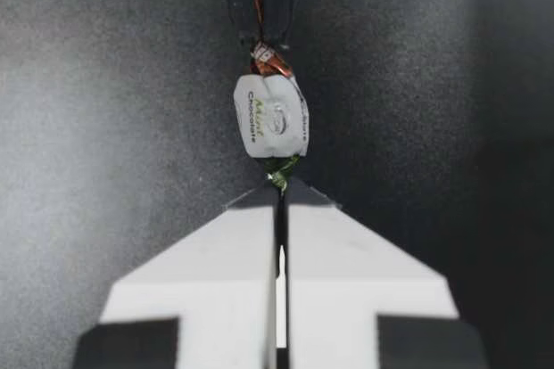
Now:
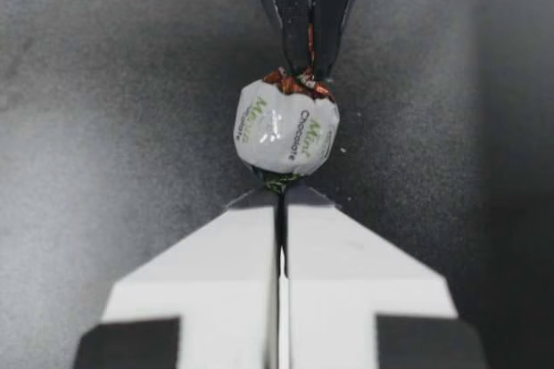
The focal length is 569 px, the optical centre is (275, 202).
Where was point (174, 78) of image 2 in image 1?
[153, 25]
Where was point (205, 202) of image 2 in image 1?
[191, 157]
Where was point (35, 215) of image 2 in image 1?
[17, 175]
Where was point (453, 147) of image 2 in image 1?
[447, 91]
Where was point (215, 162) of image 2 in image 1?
[200, 114]
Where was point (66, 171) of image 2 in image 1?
[46, 128]
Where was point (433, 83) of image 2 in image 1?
[427, 22]
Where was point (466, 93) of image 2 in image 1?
[461, 31]
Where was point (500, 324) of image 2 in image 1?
[492, 273]
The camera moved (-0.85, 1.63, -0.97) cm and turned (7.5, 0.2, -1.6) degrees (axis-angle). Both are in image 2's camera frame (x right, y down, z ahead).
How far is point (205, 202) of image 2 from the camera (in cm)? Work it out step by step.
Same point in image 1: (191, 157)
Lens distortion: small
With the camera's turn undone = (191, 157) rotated by (-7.5, -0.2, 1.6) degrees = (189, 229)
Parallax in y = 229 - 202 = 27 px
Pixels from centre = 229 - 202 = 27 px
Depth = (focal length · move down - pixels from centre · move ahead) / parallax = (569 · 1.63 - 27 · (-0.97)) / 27 = (927.47 - (-26.19)) / 27 = 953.66 / 27 = 35.3 cm
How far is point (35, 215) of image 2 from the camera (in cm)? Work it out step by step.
Same point in image 1: (17, 175)
Lens distortion: small
With the camera's turn undone = (17, 175) rotated by (-7.5, -0.2, 1.6) degrees = (14, 242)
Parallax in y = 242 - 215 = 27 px
Pixels from centre = 242 - 202 = 40 px
Depth = (focal length · move down - pixels from centre · move ahead) / parallax = (569 · 1.63 - 40 · (-0.97)) / 27 = (927.47 - (-38.8)) / 27 = 966.27 / 27 = 35.8 cm
